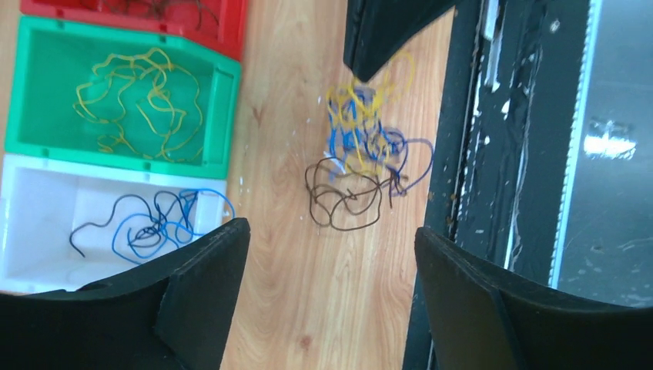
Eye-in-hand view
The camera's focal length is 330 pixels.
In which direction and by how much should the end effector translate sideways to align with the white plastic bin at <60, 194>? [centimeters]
28.3 cm left

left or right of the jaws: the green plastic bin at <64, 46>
left

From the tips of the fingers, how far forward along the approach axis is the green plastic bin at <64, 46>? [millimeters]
215 mm

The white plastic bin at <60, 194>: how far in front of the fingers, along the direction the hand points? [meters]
0.126 m

